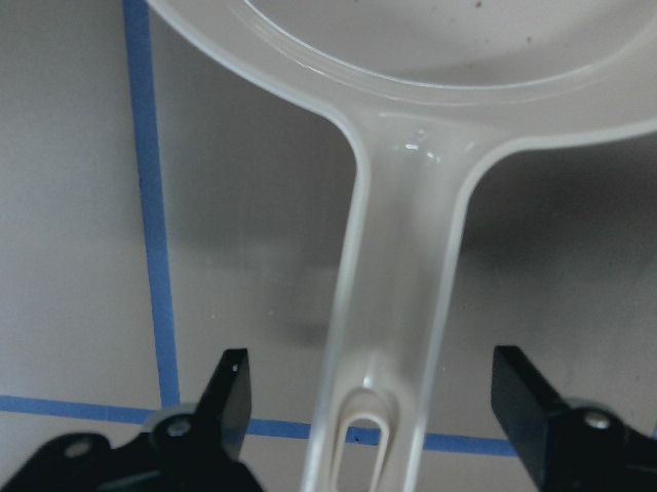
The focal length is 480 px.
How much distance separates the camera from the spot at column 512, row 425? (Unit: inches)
5.0 in.
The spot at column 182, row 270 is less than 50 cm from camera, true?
Yes.
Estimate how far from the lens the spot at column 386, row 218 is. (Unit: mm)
176 mm.
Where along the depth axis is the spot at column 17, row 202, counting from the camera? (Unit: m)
0.210 m.
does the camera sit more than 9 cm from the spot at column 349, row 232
Yes.
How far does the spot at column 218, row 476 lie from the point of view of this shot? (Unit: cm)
8.7 cm.
